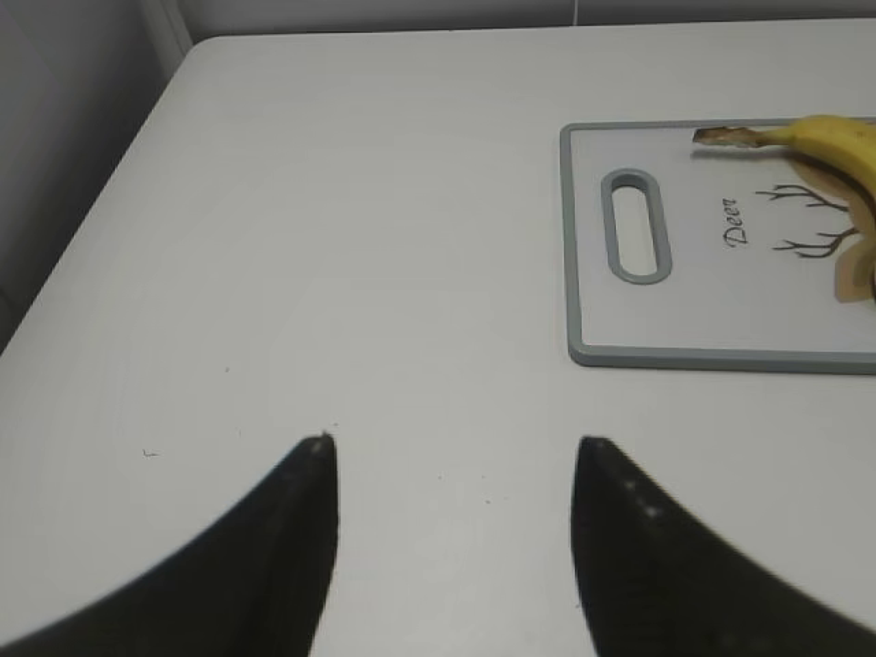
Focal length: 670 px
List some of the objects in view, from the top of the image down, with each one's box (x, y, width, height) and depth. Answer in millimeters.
yellow banana: [694, 115, 182, 85]; 454 mm
gray cutting board: [561, 122, 315, 252]; 431 mm

